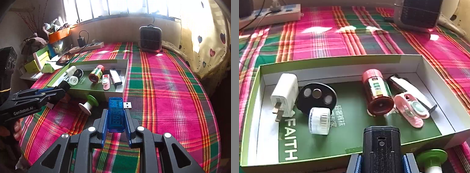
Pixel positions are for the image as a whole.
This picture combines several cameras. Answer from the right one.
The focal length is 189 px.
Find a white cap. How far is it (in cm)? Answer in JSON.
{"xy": [319, 121], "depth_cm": 17.6}
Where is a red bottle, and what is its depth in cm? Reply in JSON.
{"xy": [377, 92], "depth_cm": 21.0}
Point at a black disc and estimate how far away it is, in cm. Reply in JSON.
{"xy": [317, 95], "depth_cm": 20.0}
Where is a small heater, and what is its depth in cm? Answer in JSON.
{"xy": [419, 4], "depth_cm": 39.9}
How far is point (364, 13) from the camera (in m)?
0.490
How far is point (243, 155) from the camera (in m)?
0.124
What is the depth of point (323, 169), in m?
0.151
